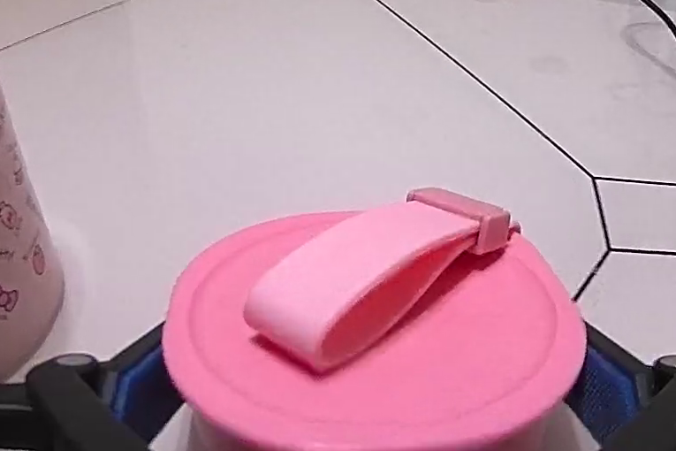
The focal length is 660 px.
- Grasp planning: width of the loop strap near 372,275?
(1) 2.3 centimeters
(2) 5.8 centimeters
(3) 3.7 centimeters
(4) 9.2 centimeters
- 1
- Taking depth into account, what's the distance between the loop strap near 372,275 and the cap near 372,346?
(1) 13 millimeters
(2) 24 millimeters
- 1
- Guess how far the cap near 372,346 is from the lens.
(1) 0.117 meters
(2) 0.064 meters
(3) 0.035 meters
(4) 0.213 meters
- 1
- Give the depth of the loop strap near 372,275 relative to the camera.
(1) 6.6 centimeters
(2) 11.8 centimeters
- 2
